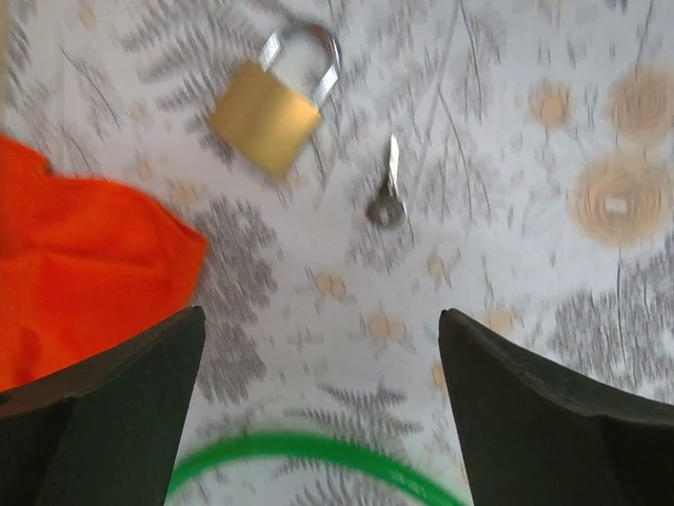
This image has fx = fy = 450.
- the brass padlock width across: 45 millimetres
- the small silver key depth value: 228 millimetres
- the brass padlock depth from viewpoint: 215 millimetres
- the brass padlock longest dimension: 73 millimetres
